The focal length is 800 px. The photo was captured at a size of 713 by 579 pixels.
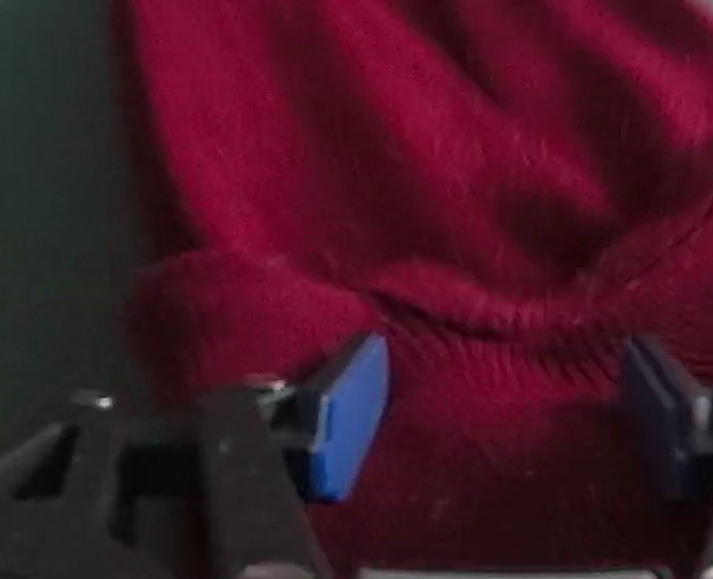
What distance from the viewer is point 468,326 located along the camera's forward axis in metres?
0.18

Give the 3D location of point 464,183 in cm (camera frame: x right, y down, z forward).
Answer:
(3.1, -3.0, 22.8)

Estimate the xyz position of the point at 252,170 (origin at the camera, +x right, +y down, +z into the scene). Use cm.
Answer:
(-3.0, -3.3, 23.0)

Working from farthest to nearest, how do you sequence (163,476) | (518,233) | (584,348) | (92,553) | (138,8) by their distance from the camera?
(138,8)
(518,233)
(584,348)
(163,476)
(92,553)

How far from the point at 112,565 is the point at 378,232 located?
0.16 m

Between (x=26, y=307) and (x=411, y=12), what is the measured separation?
0.18 meters

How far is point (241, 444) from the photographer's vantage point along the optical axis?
9.2 centimetres

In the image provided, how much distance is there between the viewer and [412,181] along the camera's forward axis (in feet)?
0.74

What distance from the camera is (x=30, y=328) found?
0.726 feet

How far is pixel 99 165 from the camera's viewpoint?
0.855 feet

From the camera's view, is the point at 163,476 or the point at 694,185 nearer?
the point at 163,476

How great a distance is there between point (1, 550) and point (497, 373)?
0.395 feet

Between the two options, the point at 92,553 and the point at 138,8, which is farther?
the point at 138,8

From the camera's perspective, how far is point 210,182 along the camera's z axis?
222mm

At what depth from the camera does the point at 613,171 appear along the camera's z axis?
0.24 metres

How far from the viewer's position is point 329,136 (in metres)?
0.24

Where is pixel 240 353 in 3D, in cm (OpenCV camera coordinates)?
(-2.2, 1.2, 15.5)

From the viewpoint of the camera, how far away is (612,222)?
0.22m

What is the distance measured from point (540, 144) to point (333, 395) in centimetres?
15.4

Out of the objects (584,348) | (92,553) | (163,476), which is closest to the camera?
(92,553)

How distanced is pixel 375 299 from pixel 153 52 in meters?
0.13

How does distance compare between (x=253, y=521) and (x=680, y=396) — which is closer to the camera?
(x=253, y=521)

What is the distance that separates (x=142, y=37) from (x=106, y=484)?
0.685 ft
